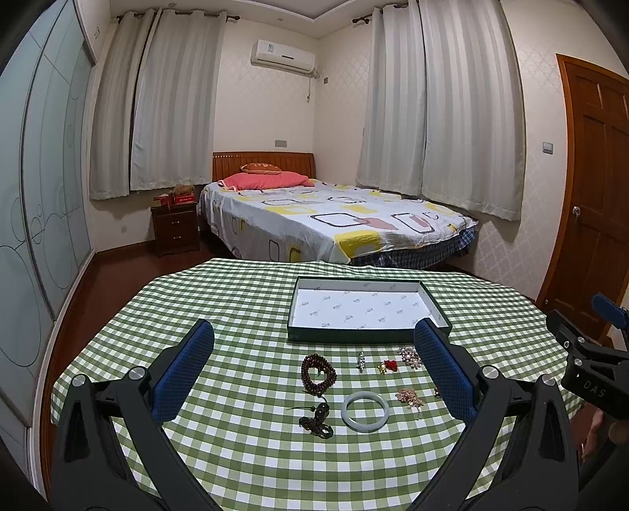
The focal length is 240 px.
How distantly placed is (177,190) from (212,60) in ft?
4.917

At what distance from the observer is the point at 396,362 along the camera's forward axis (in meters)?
0.385

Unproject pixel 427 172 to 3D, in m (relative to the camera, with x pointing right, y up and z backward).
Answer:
(0.975, 0.705, -1.860)

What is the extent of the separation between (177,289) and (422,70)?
239.1cm

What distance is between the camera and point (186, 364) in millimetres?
80

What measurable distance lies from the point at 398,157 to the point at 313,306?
194.3cm

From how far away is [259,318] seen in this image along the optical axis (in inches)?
19.64

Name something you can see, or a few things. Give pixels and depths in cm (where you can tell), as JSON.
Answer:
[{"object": "checked tablecloth", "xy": [244, 314], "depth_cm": 50.5}, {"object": "green box", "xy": [368, 337], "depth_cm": 42.8}, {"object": "dark bead bracelet", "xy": [317, 373]}, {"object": "pale bangle", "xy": [365, 407]}]

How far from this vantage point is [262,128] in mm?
2635

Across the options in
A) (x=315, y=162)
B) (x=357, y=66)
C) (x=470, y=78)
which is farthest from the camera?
(x=315, y=162)

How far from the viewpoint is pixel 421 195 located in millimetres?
2002

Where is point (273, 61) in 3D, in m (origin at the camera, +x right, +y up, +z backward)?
(-0.504, 2.333, -2.221)

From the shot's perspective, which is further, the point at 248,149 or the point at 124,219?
the point at 248,149

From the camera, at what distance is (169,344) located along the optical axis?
0.383m

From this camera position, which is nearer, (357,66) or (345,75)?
(357,66)

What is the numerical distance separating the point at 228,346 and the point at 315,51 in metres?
3.645

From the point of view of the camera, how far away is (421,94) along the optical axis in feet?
5.363

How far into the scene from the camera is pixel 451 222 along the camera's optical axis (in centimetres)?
145.9
